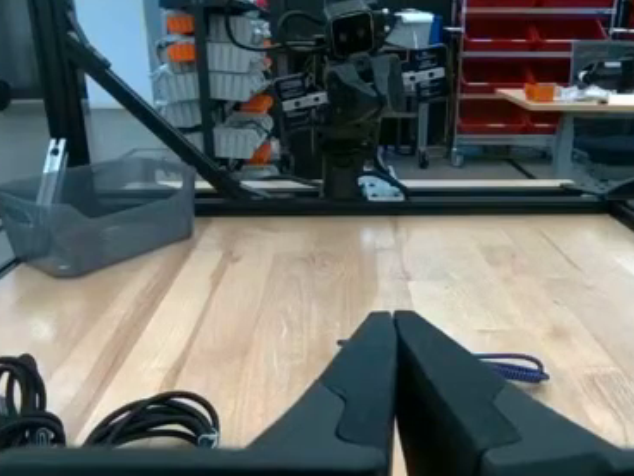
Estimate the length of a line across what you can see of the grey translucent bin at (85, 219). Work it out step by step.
Actual size ≈ 19.9 cm
Edge pixels: (9, 236), (194, 193)
Size in pixels = √((194 − 9)² + (236 − 193)²) = 190 px
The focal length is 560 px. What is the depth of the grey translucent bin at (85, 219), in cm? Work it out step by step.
Distance from the camera = focal length × actual size / size in pixels = 560 × 19.9 / 190 = 58.7 cm
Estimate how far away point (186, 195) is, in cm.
65.0
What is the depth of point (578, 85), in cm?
254.1
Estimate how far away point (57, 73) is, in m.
0.683
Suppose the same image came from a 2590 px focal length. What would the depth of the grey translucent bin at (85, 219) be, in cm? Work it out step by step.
Distance from the camera = focal length × actual size / size in pixels = 2590 × 19.9 / 190 = 271.3 cm
